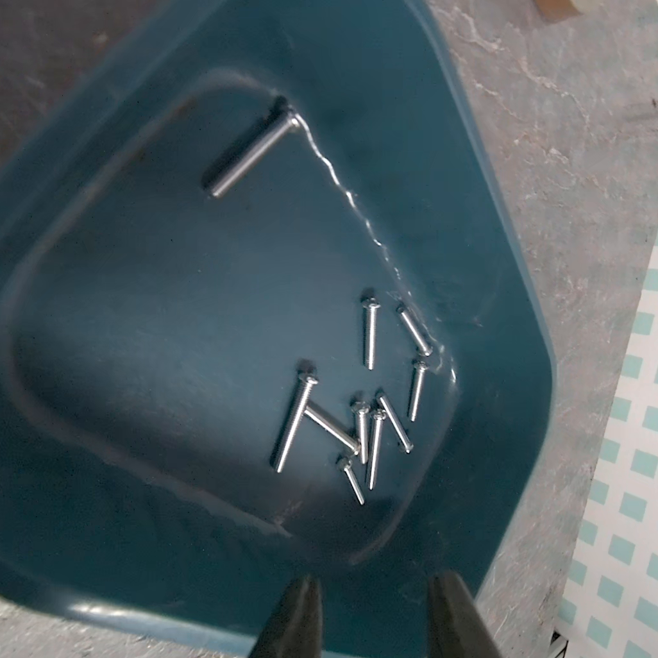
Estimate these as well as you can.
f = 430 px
tcp to the screw at (308,380) along the approach axis, how far
Use a full sentence.
Answer:
The axial distance from the jaws to the screw at (308,380) is 10.5 cm.
The screw at (308,380) sideways from the fingers: how far? Use a full sentence.
Answer:
Relative to the jaws, the side-to-side position of the screw at (308,380) is 2.6 cm left.
